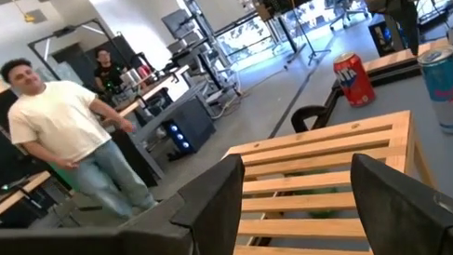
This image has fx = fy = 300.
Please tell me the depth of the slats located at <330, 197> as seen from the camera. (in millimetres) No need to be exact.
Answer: 256 mm
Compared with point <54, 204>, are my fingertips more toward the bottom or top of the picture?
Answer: top
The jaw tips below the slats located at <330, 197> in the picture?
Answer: no
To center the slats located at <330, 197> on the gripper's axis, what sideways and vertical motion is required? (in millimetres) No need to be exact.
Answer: right by 42 mm / down by 97 mm
